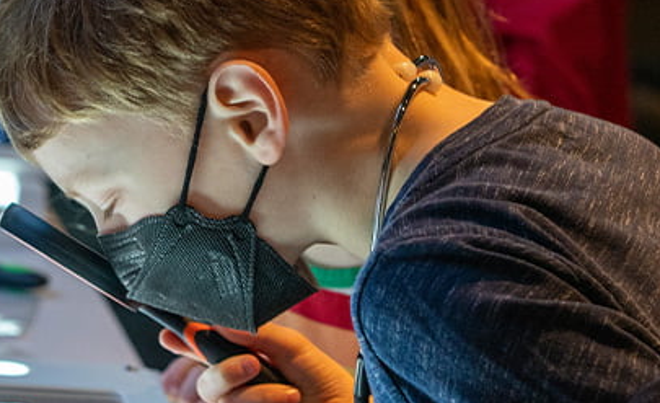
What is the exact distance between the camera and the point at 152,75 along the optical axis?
3.26ft

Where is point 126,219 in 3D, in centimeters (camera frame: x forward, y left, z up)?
(109, 14, -1)

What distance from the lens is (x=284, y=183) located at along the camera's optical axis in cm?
103

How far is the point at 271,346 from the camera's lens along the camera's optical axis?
123 centimetres

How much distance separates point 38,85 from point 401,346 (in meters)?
0.33

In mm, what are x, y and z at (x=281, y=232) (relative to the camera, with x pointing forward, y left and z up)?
(1059, 33, -21)

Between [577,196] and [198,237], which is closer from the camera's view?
[577,196]

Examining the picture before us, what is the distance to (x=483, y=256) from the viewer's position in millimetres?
832

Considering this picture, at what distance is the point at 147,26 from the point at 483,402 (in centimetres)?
33

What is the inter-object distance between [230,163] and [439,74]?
0.51 feet

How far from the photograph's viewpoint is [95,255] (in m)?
1.19

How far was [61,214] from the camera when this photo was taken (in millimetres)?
1311

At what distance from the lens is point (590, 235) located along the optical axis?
89cm

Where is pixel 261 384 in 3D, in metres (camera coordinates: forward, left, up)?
(1.19, 0.05, -0.14)

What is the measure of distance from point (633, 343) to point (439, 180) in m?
0.18

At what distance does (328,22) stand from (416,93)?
3.0 inches

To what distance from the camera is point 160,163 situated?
1037mm

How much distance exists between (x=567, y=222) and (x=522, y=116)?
0.11 m

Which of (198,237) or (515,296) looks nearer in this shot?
(515,296)

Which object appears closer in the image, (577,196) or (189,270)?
(577,196)

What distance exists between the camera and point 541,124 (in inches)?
38.4
